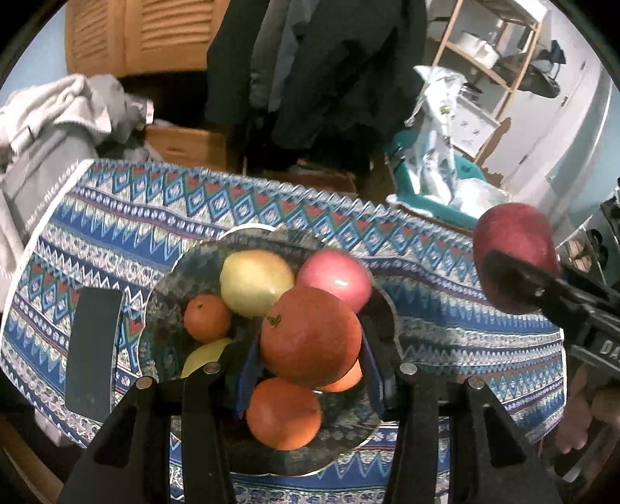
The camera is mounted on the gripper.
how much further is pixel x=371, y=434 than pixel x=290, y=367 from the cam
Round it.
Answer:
Seen from the camera, pixel x=371, y=434 lies further off than pixel x=290, y=367 by about 0.07 metres.
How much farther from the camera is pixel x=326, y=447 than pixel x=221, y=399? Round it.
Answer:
The additional distance from the camera to pixel x=326, y=447, beyond pixel x=221, y=399, is 0.12 metres.
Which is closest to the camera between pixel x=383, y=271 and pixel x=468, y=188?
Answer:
Looking at pixel x=383, y=271 and pixel x=468, y=188, what sits nearer the lens is pixel x=383, y=271.
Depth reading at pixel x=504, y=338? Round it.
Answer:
The image puts pixel x=504, y=338 at a depth of 0.31 metres.
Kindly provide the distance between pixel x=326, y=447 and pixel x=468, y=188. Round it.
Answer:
distance from pixel x=326, y=447 to pixel x=468, y=188 is roughly 0.62 metres
